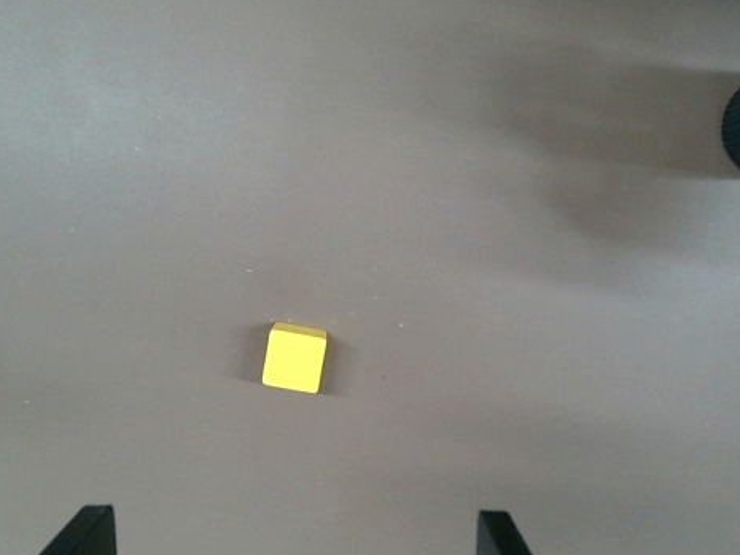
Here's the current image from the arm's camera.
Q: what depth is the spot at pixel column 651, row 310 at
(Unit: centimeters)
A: 59.4cm
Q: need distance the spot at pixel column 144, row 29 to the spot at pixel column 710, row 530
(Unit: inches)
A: 28.4in
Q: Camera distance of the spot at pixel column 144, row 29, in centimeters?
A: 54.6cm
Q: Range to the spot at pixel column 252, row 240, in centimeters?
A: 56.7cm
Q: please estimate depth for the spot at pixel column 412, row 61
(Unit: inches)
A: 22.2in
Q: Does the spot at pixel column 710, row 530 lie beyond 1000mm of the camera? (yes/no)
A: No
